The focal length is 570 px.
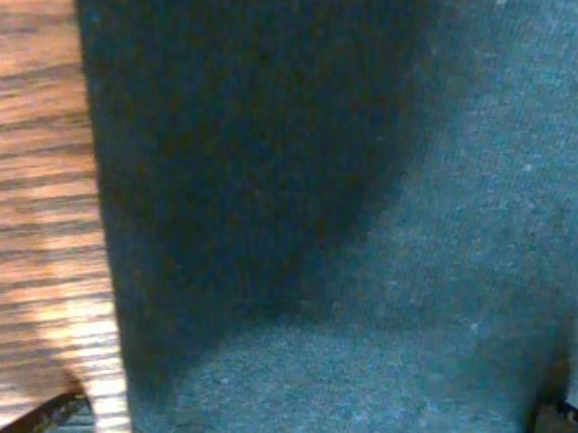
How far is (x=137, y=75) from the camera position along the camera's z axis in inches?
2.53

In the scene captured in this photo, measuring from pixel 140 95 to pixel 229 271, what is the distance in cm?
2.6

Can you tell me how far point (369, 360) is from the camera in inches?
3.35

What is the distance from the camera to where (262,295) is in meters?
0.079

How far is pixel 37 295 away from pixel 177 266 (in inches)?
0.85

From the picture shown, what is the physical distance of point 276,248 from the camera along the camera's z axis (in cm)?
7.5

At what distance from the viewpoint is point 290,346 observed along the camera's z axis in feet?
0.274

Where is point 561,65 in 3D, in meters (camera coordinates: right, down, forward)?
(0.031, -0.017, 0.063)

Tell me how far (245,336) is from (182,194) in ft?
0.079

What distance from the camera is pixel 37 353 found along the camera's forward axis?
0.285 feet

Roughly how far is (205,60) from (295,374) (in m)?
0.049

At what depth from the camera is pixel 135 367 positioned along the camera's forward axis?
0.088 m

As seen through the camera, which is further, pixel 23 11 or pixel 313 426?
pixel 313 426

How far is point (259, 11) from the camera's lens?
6.0cm

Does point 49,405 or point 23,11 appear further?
point 49,405

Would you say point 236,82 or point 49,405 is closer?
point 236,82

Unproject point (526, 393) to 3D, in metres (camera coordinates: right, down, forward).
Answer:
(0.038, 0.029, 0.089)

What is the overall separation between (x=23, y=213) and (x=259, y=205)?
0.031 m

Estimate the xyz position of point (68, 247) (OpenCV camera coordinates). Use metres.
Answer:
(-0.029, 0.004, 0.077)

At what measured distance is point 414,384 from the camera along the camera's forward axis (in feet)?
0.288

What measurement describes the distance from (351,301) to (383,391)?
1.9cm
